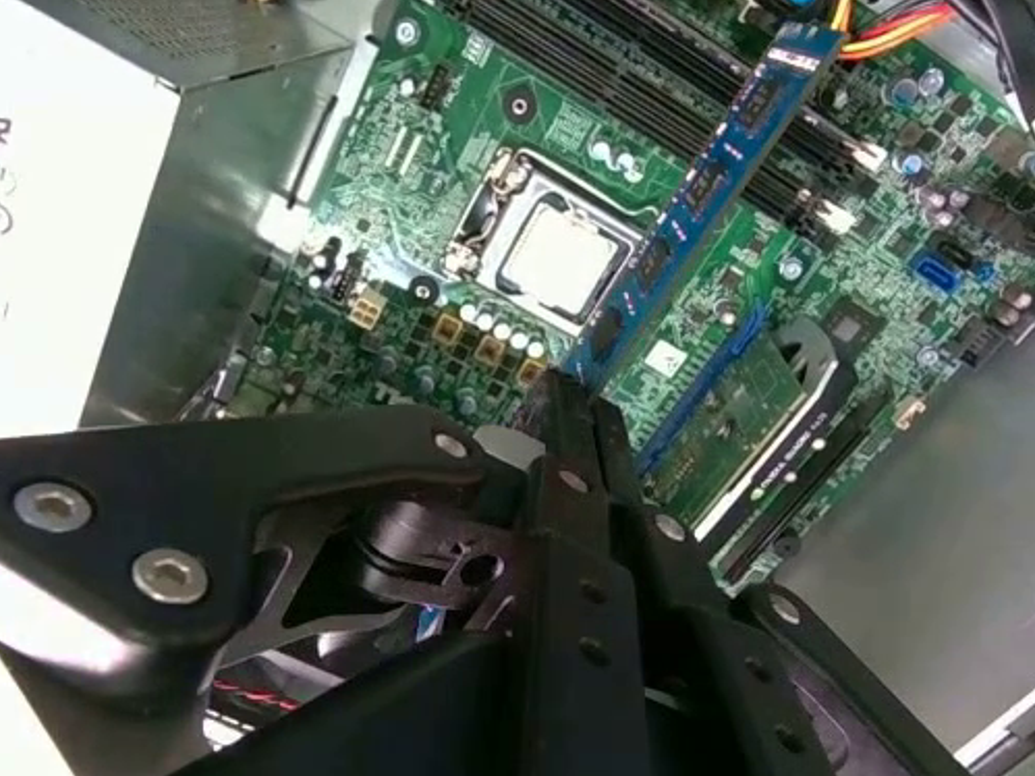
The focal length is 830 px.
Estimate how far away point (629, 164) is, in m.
0.277
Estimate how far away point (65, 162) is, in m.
0.157
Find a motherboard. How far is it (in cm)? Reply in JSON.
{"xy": [523, 135], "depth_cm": 28.2}
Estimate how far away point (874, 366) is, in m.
0.317
